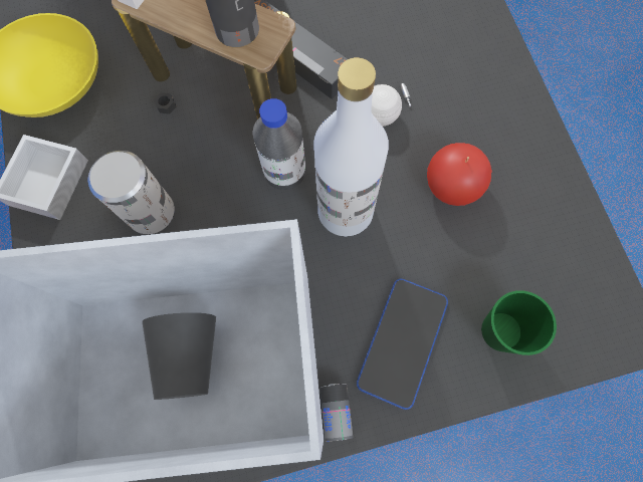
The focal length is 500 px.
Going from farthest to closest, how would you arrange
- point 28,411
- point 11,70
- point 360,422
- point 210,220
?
point 11,70 → point 210,220 → point 360,422 → point 28,411

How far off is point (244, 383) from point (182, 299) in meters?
0.135

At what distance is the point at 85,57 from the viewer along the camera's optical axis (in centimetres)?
75.9

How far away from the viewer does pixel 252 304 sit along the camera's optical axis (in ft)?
2.128

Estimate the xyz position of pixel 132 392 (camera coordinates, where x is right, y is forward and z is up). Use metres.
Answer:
(-0.232, 0.618, -0.186)

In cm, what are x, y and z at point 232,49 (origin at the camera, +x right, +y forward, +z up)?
(-10.7, 60.5, 23.0)

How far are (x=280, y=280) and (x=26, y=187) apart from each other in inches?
15.29

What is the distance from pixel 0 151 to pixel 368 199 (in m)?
1.657

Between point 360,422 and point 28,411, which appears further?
point 360,422

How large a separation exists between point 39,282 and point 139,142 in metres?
0.272

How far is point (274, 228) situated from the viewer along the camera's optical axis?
450 mm

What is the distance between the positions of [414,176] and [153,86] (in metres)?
0.410

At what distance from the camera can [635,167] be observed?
5.490 ft

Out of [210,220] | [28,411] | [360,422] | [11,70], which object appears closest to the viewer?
[28,411]

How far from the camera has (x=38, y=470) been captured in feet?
1.674

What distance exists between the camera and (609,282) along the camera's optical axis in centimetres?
65.3

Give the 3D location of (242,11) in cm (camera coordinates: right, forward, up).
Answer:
(-8.7, 55.3, 25.2)

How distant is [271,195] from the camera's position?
2.290 feet

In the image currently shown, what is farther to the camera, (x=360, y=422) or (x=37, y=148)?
(x=37, y=148)

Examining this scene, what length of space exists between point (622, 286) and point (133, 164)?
0.628m

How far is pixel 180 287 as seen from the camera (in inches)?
24.25

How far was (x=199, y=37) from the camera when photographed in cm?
61.2

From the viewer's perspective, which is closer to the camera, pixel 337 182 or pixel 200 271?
pixel 337 182
